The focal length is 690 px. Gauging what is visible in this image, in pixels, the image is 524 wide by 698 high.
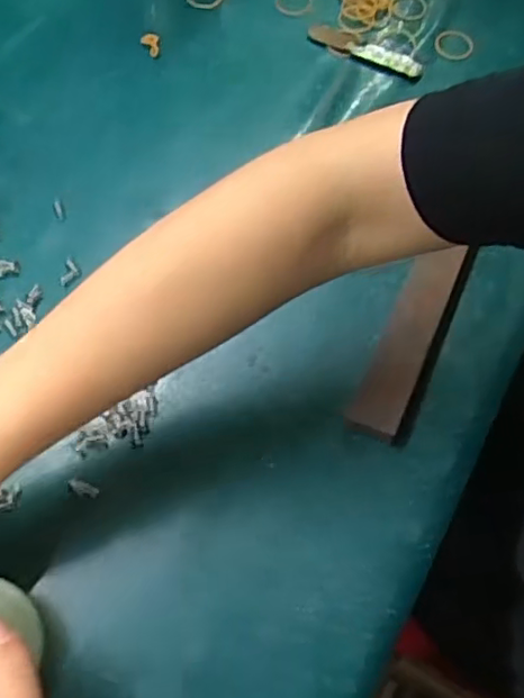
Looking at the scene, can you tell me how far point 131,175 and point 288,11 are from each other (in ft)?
0.694

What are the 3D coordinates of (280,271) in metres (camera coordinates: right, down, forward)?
(0.008, -0.035, 0.310)

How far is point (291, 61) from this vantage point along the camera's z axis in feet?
1.819

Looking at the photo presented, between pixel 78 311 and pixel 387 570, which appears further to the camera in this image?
pixel 387 570

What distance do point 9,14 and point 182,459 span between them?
419 millimetres

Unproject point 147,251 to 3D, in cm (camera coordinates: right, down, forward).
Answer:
(-4.9, -4.2, 29.8)

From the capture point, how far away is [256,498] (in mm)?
396

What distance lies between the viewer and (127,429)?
0.415 meters

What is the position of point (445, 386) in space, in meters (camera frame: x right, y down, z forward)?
(0.112, 0.023, 0.417)

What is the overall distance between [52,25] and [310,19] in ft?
0.703

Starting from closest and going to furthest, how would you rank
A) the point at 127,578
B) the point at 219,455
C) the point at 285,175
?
the point at 285,175 → the point at 127,578 → the point at 219,455

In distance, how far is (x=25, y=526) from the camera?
1.258 feet

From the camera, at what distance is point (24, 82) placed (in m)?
0.543

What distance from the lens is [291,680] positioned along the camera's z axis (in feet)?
1.174

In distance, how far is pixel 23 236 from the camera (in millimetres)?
476

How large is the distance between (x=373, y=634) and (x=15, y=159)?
1.320 feet

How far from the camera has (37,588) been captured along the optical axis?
1.241 ft

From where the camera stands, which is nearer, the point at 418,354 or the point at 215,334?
the point at 215,334

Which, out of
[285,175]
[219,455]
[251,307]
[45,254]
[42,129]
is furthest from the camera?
[42,129]

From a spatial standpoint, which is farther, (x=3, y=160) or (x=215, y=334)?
(x=3, y=160)

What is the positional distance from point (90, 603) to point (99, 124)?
0.341m

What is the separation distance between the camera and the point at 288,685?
35.7 cm

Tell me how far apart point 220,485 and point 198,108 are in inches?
11.79
